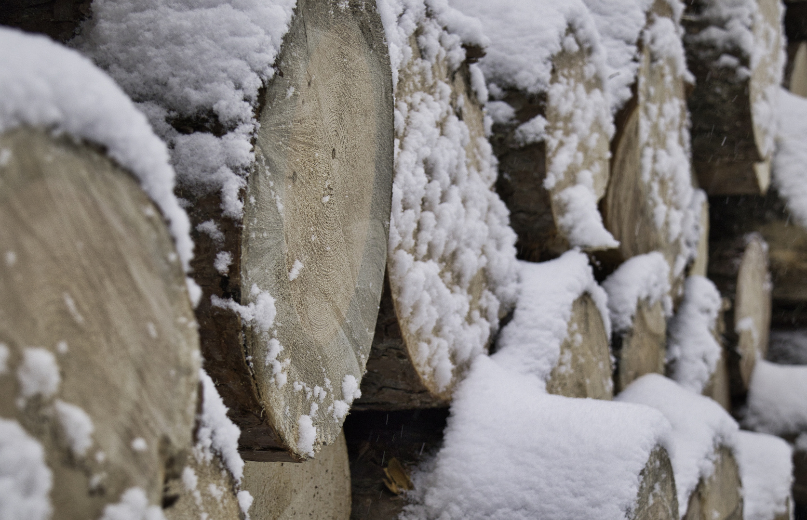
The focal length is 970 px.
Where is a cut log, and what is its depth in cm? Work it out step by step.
Pixel: (445, 210)
Edges: (429, 10), (449, 397)
Apparent size = √((449 - 429)² + (397 - 10)²) = 388 px
Physical size ≈ 35.6 cm
Distance from the camera = focal length × physical size / apparent size = 970 × 35.6 / 388 = 89.0 cm
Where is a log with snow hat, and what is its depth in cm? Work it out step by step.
Pixel: (742, 304)
Edges: (741, 238), (742, 397)
Apparent size = √((742 - 741)² + (397 - 238)²) = 159 px
Physical size ≈ 26.7 cm
Distance from the camera = focal length × physical size / apparent size = 970 × 26.7 / 159 = 162.9 cm
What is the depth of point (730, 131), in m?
1.496
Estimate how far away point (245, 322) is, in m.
0.646
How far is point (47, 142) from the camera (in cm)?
51.3
